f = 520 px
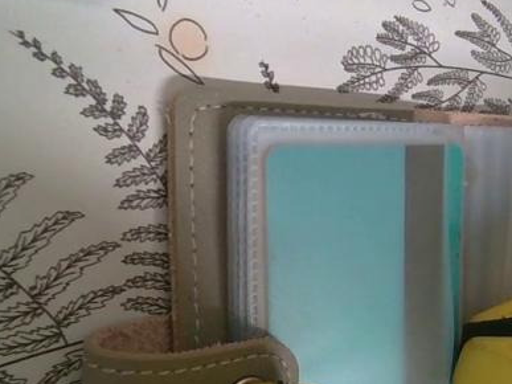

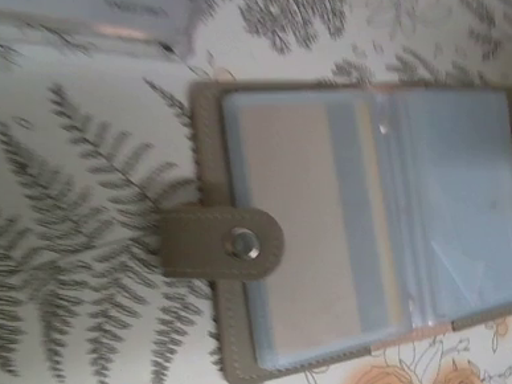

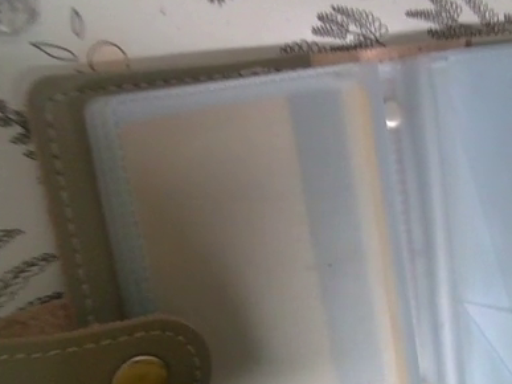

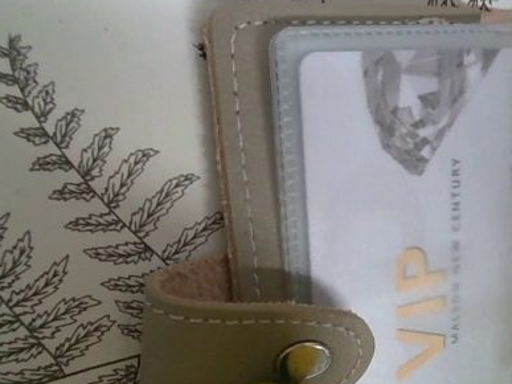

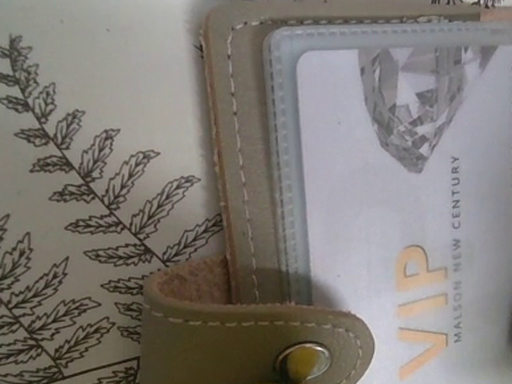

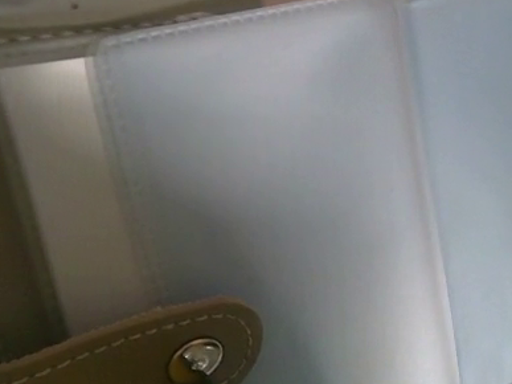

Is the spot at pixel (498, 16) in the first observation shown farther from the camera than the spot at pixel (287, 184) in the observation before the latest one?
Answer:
yes
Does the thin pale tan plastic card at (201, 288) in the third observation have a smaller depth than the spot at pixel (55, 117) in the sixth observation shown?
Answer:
no
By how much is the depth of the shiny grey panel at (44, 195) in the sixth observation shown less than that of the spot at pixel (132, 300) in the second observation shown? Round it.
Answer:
9 centimeters
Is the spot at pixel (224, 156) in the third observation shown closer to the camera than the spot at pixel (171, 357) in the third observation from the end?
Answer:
no
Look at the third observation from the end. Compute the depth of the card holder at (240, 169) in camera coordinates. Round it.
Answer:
~9 centimeters
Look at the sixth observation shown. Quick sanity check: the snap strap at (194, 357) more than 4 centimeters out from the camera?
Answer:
yes
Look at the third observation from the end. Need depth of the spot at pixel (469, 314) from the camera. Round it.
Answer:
~10 centimeters
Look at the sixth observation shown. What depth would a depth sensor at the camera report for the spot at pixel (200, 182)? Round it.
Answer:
~8 centimeters
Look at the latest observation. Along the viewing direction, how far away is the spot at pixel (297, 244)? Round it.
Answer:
~9 centimeters
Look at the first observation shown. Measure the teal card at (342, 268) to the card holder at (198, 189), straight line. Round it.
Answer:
~3 centimeters
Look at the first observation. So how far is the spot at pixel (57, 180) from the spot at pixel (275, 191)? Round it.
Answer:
~4 centimeters
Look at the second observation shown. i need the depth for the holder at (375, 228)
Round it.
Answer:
~19 centimeters
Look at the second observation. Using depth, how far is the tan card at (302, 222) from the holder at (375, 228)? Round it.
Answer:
~3 centimeters
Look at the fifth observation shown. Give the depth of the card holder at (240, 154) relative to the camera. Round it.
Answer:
~9 centimeters
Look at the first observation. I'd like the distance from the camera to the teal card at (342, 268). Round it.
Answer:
~10 centimeters
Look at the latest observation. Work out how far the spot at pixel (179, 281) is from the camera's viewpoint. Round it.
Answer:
~8 centimeters
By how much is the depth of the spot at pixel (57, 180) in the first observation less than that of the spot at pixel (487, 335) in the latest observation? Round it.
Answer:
3 centimeters
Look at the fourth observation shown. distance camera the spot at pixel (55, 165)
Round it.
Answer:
~8 centimeters
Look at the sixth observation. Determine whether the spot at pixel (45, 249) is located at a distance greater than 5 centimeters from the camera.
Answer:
yes
